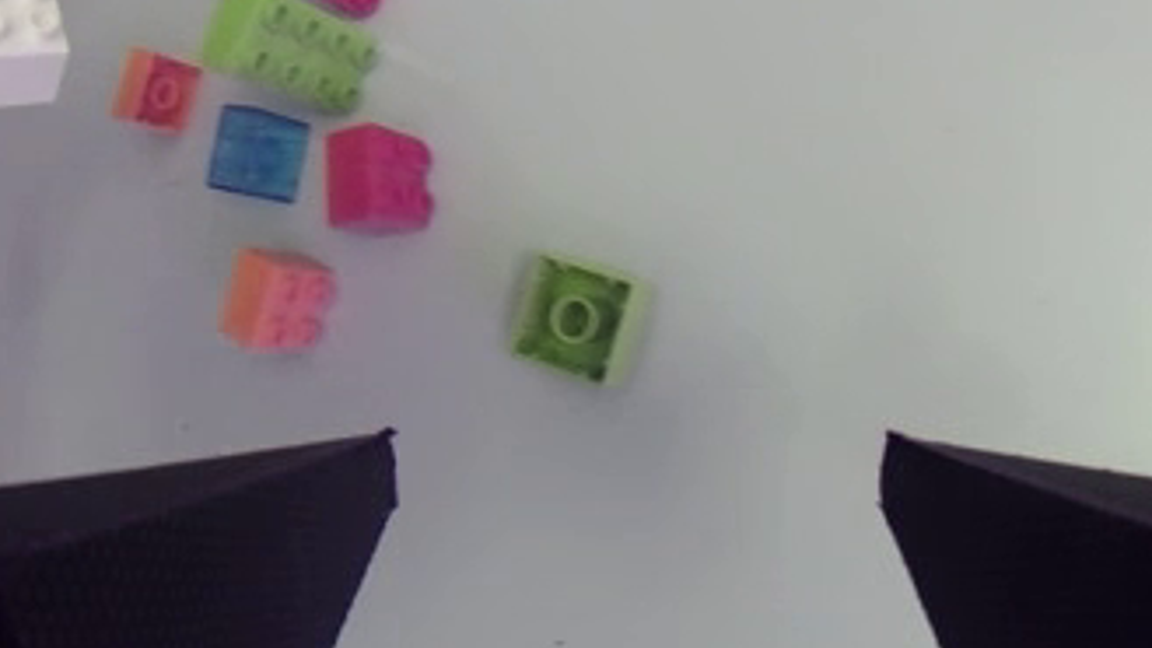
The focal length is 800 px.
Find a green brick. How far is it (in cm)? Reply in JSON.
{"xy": [583, 306], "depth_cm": 22.8}
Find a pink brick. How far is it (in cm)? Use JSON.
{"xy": [379, 162], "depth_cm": 23.6}
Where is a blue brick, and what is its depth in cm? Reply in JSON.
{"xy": [253, 138], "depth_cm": 25.9}
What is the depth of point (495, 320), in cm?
25.1
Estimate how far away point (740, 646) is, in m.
0.218
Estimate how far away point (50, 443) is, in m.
0.330
